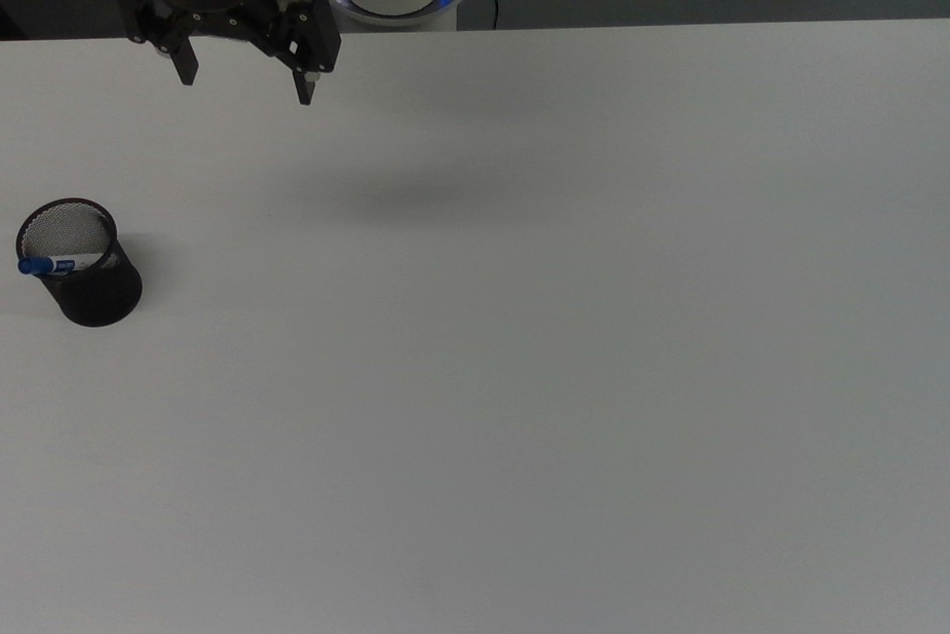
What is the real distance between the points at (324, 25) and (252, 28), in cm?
4.8
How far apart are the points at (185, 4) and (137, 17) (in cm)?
7.9
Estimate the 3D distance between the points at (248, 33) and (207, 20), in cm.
3.2
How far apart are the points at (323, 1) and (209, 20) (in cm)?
8.1
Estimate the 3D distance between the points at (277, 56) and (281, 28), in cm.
2.0
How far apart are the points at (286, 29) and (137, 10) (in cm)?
10.2
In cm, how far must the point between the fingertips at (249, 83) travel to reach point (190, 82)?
4.4
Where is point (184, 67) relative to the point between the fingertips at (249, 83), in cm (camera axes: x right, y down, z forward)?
-4.4, -0.6, -1.9
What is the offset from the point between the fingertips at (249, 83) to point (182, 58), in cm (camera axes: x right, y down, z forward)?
-4.4, -1.2, -2.4
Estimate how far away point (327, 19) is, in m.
0.631
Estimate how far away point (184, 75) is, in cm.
69.2
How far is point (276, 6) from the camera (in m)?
0.613
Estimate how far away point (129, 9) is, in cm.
63.1
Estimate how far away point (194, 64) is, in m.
0.704
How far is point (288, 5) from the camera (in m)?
0.610
